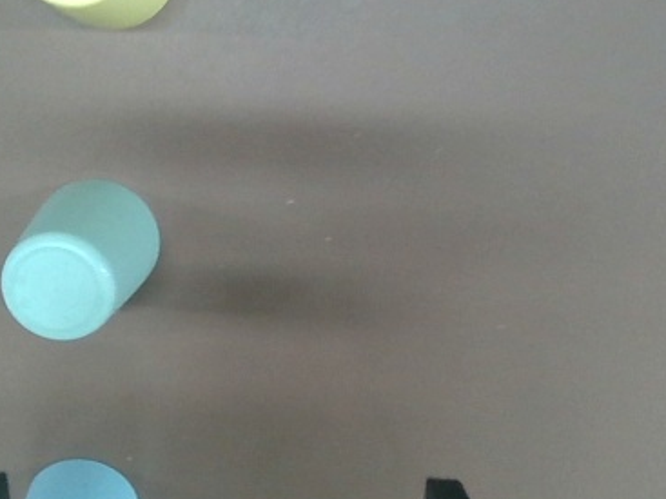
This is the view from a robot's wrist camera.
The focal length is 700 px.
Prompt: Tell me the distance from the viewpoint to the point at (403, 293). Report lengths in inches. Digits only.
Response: 17

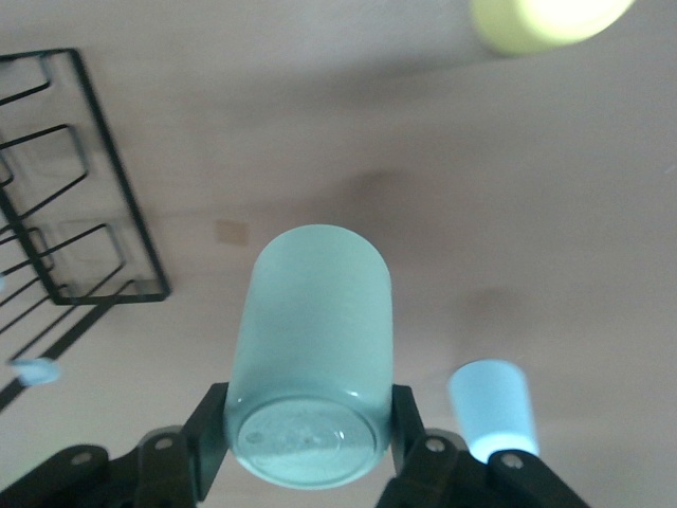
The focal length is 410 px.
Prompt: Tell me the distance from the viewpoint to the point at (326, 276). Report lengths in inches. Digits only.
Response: 6

